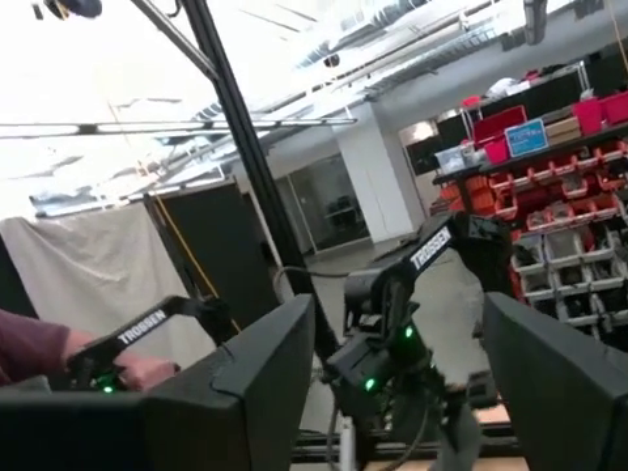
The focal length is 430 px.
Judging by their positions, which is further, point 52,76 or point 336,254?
point 336,254

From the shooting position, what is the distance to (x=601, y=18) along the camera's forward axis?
424.0cm

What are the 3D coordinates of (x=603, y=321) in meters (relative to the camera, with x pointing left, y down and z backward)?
(-1.463, 0.433, -1.992)

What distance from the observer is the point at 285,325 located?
0.085 meters

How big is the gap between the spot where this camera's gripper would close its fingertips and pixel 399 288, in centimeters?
40.8

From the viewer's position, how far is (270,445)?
0.237 ft

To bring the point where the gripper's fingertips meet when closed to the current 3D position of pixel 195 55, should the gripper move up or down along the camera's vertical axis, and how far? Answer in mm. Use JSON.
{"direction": "up", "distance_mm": 334}

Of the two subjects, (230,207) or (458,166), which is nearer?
(458,166)

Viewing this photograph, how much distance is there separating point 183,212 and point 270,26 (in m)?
2.110

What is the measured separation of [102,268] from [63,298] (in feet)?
0.840

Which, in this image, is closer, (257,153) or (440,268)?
(257,153)

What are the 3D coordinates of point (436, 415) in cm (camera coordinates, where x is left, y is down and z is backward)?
(-14.5, 21.3, -48.6)

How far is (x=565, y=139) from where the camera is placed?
1.939 m

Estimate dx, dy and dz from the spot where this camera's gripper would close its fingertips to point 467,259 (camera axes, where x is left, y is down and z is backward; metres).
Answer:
(-0.226, 0.020, -0.551)

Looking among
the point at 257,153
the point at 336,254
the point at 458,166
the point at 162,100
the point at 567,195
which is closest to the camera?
the point at 257,153

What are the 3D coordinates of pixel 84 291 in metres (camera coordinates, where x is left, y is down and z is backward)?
(1.142, 0.280, -2.231)

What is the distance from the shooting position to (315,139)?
5.703m

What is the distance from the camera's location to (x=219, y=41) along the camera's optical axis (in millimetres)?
794

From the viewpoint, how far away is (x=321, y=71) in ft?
15.795

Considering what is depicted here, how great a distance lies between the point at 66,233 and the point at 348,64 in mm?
3595

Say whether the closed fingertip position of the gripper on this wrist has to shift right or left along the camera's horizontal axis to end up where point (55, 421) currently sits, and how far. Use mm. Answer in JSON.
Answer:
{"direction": "left", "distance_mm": 43}

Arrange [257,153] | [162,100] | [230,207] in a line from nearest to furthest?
[257,153] < [230,207] < [162,100]

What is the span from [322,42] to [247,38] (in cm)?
69.6

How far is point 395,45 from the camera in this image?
15.065ft

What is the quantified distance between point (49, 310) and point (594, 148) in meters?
2.674

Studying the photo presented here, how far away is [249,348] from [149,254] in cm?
271.9

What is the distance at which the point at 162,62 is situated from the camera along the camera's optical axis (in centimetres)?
393.1
